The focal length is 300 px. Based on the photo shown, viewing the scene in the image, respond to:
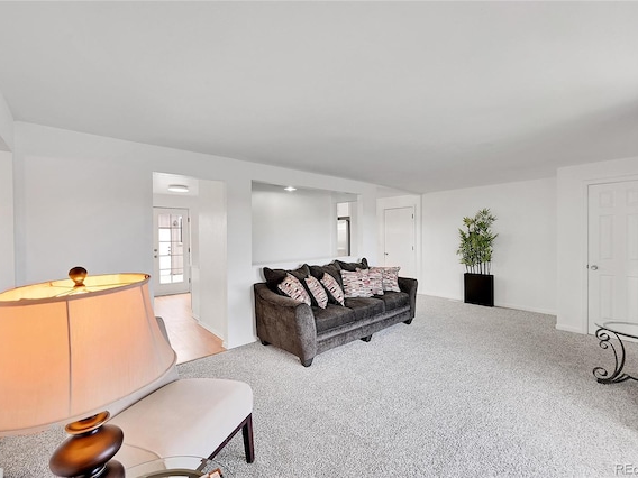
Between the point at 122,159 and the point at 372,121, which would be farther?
the point at 122,159

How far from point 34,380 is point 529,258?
6.14 meters

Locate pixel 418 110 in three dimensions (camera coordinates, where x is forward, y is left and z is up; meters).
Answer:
(2.21, -0.75, 0.96)

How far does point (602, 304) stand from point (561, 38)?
157 inches

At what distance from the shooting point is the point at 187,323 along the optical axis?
15.5 feet

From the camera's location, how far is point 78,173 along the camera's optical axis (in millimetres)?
2755

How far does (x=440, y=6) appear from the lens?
3.94 feet

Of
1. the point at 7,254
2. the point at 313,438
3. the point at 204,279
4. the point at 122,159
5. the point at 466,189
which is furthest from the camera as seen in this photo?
the point at 466,189

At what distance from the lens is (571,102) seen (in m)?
2.06

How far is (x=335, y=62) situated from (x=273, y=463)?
2.33m

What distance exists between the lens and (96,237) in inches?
111

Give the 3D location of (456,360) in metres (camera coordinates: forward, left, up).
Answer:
(3.13, -1.46, -1.29)

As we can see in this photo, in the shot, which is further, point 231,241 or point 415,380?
point 231,241

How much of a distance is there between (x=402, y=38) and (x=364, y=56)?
22cm

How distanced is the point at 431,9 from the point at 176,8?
1046mm

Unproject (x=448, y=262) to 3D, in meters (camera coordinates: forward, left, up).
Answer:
(6.09, -2.69, -0.48)

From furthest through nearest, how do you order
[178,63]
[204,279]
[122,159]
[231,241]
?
[204,279] → [231,241] → [122,159] → [178,63]

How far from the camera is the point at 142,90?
1950 mm

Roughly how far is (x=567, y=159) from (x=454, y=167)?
132 cm

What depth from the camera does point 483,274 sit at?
18.2 ft

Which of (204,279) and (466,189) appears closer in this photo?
(204,279)

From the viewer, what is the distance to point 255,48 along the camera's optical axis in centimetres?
150

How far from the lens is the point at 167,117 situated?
238 centimetres
